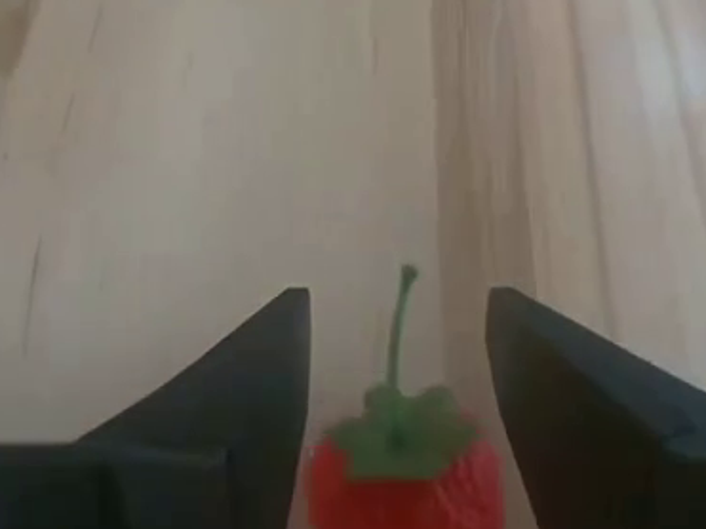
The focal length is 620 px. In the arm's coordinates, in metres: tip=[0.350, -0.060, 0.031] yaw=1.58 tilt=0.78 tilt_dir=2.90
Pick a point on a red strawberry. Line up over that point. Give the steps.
Red strawberry: pixel (398, 465)
Where the gripper would land: (350, 346)
Offset right in the picture ≈ 0.007 m
Offset up in the picture ≈ -0.026 m
Picture right, in the arm's axes = (cos(yaw), sin(yaw)) = (cos(1.58), sin(1.58)) = (-0.009, 1.000)
Picture up, in the arm's axes = (-sin(yaw), cos(yaw)) = (-1.000, -0.009)
Move = offset right × picture right + offset up × picture up = 0.007 × (-0.009, 1.000) + (-0.026) × (-1.000, -0.009) = (0.026, 0.007) m
Goal = tip + move = (0.350, -0.060) + (0.026, 0.007) = (0.376, -0.053) m
Distance to move = √(0.026² + 0.007²) = 0.027 m
Already lined up (within 0.02 m)? 0.027 ≥ 0.02, so no
